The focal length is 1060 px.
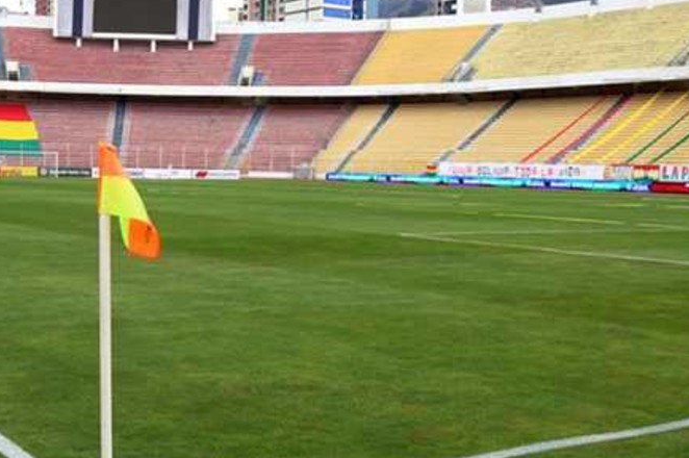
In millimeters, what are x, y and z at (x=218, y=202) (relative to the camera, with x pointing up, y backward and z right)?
(949, -38076, -4574)

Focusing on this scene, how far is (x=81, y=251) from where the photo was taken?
760 inches

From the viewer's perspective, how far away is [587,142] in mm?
64532

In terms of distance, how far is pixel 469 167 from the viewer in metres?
64.1

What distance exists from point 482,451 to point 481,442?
0.65ft

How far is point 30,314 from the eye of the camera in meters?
11.8

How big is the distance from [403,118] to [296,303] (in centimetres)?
6799

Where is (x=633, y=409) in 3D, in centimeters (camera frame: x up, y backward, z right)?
(-134, -783, 214)

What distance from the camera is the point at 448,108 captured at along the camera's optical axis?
260 ft

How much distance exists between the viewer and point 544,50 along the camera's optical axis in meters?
74.7

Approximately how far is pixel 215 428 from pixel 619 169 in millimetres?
52737

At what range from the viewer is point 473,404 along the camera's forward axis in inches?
312

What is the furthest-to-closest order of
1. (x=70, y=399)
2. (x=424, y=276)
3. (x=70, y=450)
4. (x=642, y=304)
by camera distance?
(x=424, y=276) → (x=642, y=304) → (x=70, y=399) → (x=70, y=450)

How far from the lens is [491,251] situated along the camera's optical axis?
20.2 metres

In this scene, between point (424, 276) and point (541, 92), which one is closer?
point (424, 276)

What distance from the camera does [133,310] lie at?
12096mm

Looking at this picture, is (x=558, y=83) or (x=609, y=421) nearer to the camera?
(x=609, y=421)

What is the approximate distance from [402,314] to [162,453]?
597 centimetres

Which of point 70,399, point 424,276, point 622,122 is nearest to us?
point 70,399

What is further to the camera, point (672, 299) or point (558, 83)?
point (558, 83)

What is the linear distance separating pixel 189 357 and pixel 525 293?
20.3ft

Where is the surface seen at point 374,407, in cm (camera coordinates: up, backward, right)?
(-132, -775, 22)

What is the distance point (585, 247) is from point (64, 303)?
12084 millimetres
